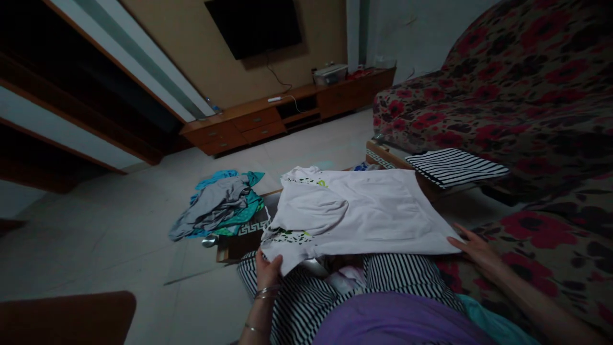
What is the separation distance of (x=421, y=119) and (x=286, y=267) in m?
1.170

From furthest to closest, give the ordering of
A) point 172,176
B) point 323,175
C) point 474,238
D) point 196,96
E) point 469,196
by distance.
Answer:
point 172,176, point 196,96, point 469,196, point 323,175, point 474,238

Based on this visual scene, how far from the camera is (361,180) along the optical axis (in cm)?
58.7

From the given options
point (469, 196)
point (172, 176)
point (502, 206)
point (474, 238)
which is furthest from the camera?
point (172, 176)

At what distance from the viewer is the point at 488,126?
681 millimetres

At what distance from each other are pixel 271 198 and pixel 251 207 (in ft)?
1.424

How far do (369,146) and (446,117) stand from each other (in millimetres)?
438

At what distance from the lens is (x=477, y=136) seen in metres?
0.718

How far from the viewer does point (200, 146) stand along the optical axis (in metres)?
1.787

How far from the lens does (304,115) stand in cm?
177.8

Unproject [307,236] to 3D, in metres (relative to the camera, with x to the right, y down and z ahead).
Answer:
(-0.004, 0.251, 0.479)

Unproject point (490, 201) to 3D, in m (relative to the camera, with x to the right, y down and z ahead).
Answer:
(1.010, 0.176, 0.827)

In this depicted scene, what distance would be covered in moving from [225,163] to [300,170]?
158.7 cm

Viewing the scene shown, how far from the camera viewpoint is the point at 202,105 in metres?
1.640

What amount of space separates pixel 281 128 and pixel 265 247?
1749 mm

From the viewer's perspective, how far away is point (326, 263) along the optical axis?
28.13 inches

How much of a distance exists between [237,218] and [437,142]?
3.947ft

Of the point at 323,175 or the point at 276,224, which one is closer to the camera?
the point at 276,224

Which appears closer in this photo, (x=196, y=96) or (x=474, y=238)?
(x=474, y=238)

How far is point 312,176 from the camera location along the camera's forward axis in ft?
2.221

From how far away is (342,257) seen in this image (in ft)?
2.273

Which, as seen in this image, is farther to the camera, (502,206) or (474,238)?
(502,206)

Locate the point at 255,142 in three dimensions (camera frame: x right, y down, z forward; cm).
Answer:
(-67.2, -58.4, 189.9)
